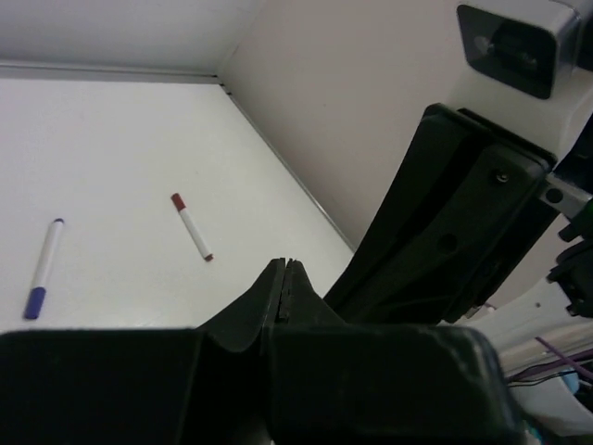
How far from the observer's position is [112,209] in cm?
49.1

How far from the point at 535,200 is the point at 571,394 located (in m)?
0.960

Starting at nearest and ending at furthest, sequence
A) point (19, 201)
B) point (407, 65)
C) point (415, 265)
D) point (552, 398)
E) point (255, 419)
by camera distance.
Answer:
1. point (255, 419)
2. point (415, 265)
3. point (19, 201)
4. point (407, 65)
5. point (552, 398)

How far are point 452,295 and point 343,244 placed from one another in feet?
2.239

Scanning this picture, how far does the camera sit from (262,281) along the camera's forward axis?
11.5 cm

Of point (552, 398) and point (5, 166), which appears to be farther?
point (552, 398)

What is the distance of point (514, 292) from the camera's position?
0.809 meters

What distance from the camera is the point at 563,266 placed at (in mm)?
466

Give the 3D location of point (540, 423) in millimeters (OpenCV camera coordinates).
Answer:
(624, 519, 932)

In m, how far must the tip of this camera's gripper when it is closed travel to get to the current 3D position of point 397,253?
0.057

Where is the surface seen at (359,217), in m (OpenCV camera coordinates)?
(0.154, -0.014, 0.952)

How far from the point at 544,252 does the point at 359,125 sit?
0.490 m

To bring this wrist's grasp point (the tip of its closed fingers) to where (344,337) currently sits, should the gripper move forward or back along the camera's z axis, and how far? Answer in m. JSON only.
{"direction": "back", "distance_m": 0.116}

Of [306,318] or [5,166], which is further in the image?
[5,166]

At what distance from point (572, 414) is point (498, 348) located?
577 mm

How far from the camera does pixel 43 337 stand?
0.034m

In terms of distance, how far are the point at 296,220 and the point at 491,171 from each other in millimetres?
643

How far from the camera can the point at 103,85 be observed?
615mm

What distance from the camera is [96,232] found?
458 millimetres

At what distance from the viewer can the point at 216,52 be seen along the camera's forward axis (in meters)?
0.903

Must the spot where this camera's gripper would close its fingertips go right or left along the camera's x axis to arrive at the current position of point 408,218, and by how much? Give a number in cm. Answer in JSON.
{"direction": "right", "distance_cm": 5.7}

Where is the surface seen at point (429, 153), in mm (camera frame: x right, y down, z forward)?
(58, -31, 163)

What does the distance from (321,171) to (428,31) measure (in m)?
0.397

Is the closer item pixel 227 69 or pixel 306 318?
pixel 306 318

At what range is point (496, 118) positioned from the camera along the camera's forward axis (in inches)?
6.37

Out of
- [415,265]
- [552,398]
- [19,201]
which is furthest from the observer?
[552,398]

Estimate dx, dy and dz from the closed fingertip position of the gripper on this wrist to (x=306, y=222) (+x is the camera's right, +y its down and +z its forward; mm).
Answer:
(20, -20, 658)
